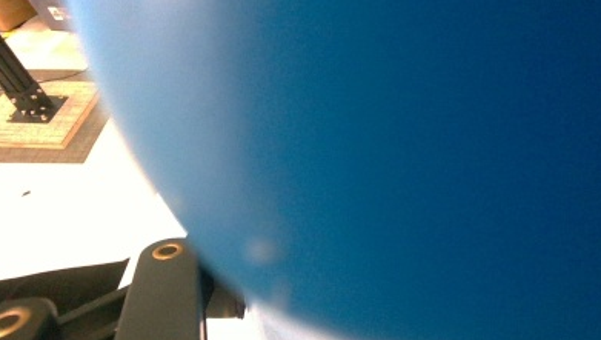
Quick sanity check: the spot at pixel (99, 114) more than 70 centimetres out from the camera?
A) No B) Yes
B) Yes
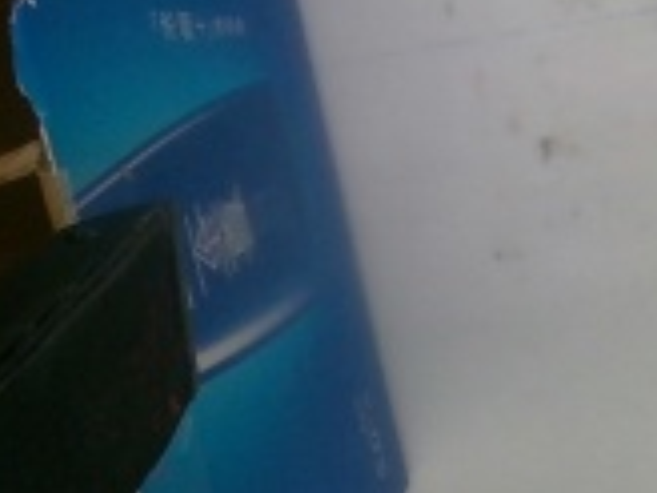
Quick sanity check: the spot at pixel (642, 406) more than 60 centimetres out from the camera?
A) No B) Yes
A) No
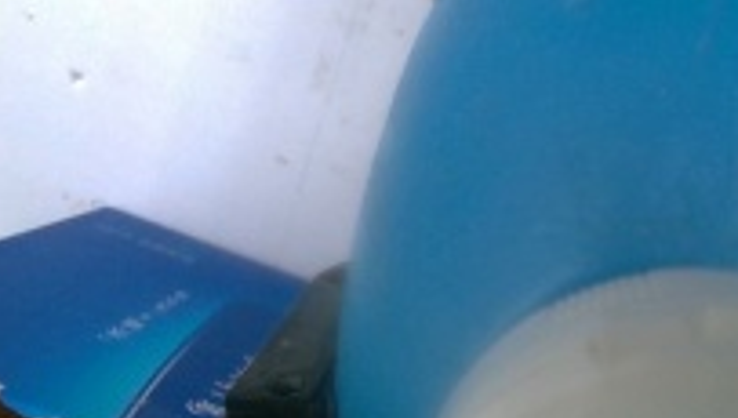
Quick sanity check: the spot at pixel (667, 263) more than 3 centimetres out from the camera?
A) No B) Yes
B) Yes
